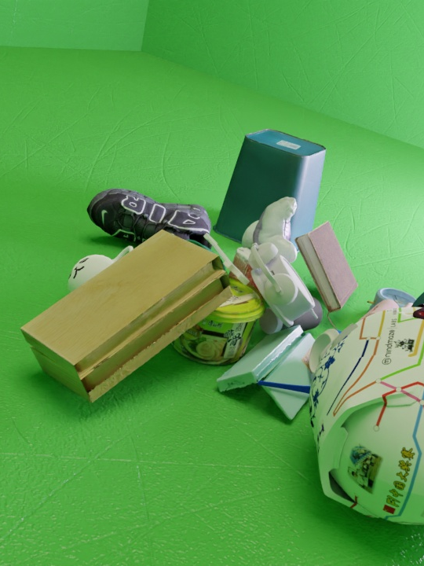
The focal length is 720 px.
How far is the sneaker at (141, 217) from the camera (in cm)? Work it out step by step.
Opposite edges: (86, 207), (207, 233)
Actual size across the view ≈ 23.5 cm
Size in the image = √((207 − 86)² + (233 − 207)²) = 124 px
Depth = focal length × actual size ÷ size in the image = 720 × 23.5 ÷ 124 = 136.5 cm
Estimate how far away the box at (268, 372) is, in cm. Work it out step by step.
Opposite edges: (225, 371), (305, 403)
Actual size across the view ≈ 12.6 cm
Size in the image = √((305 − 225)² + (403 − 371)²) = 86 px
Depth = focal length × actual size ÷ size in the image = 720 × 12.6 ÷ 86 = 105.5 cm
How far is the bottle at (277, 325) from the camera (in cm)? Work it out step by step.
Opposite edges: (259, 324), (323, 311)
Actual size across the view ≈ 10.9 cm
Size in the image = √((323 − 259)² + (324 − 311)²) = 65 px
Depth = focal length × actual size ÷ size in the image = 720 × 10.9 ÷ 65 = 120.7 cm
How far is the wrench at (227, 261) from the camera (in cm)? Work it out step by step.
Opposite edges: (203, 234), (246, 285)
Actual size across the view ≈ 10.9 cm
Size in the image = √((246 − 203)² + (285 − 234)²) = 67 px
Depth = focal length × actual size ÷ size in the image = 720 × 10.9 ÷ 67 = 117.1 cm
